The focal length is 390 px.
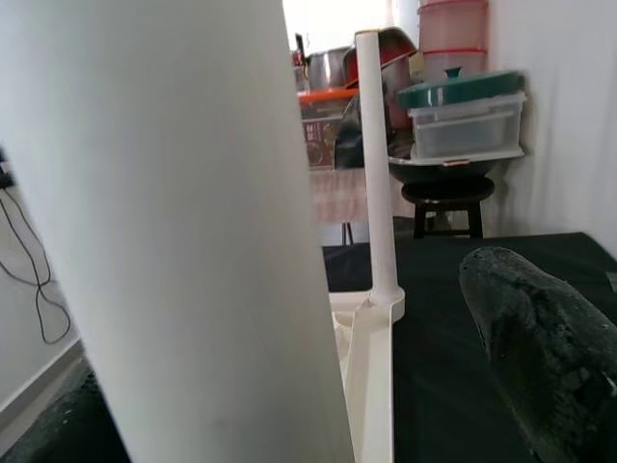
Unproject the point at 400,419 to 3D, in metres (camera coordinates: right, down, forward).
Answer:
(0.099, 0.204, 0.421)

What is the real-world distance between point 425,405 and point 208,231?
45.0 centimetres

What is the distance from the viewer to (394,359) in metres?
0.51

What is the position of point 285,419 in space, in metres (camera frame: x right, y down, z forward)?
(-0.004, 0.030, 0.062)

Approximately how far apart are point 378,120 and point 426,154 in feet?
2.04

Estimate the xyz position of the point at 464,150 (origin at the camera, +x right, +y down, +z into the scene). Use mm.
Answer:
(399, -199, 1003)

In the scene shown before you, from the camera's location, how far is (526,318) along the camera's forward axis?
0.226 feet

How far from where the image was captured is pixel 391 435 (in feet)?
1.28

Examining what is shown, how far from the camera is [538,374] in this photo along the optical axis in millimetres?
65

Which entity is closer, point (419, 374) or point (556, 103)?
point (419, 374)

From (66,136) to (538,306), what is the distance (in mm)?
77

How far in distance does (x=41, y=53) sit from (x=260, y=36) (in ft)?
0.08

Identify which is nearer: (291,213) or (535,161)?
(291,213)

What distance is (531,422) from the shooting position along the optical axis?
6.6 centimetres

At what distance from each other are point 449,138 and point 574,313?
1.01 meters

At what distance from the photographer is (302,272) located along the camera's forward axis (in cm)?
6.1

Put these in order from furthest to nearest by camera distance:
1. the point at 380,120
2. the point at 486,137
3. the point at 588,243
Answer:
1. the point at 486,137
2. the point at 588,243
3. the point at 380,120

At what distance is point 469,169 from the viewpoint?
1.05 m

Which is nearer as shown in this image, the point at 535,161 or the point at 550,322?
the point at 550,322

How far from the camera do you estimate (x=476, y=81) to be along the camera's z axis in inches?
36.39

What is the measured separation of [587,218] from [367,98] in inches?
22.73

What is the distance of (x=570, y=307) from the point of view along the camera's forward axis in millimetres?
65

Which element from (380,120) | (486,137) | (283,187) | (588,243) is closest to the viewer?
(283,187)
